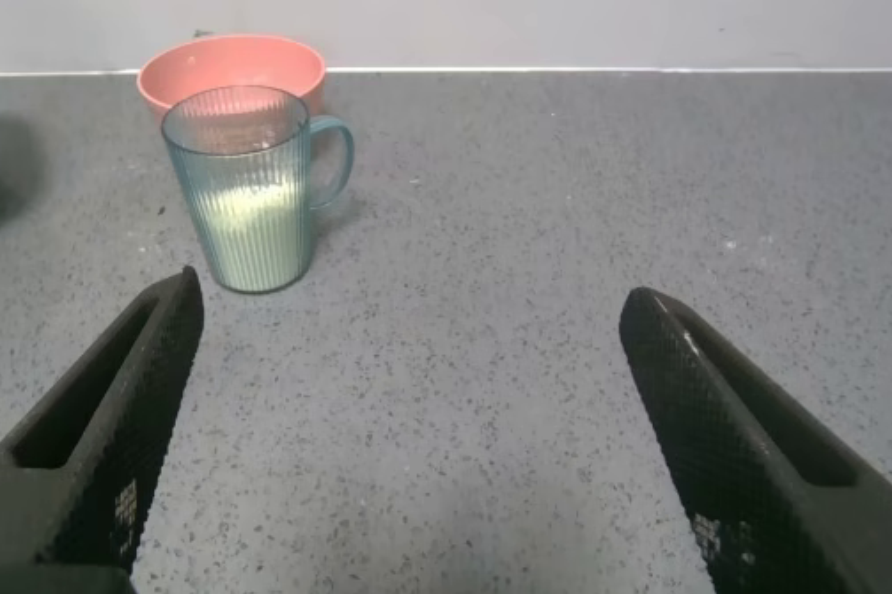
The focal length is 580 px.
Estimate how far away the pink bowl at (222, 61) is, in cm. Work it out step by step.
Real span ≈ 14.8 cm
Edge pixels: (139, 79), (323, 72)
Span in the image = √((323 − 139)² + (79 − 72)²) = 184 px
Depth = focal length × real span / span in the image = 580 × 14.8 / 184 = 46.7 cm
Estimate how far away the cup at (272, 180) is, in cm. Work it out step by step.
Real span ≈ 12.3 cm
Edge pixels: (240, 85), (303, 271)
Span in the image = √((303 − 240)² + (271 − 85)²) = 196 px
Depth = focal length × real span / span in the image = 580 × 12.3 / 196 = 36.4 cm
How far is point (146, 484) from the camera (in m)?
0.091
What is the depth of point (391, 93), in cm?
59.5
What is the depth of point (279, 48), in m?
0.504
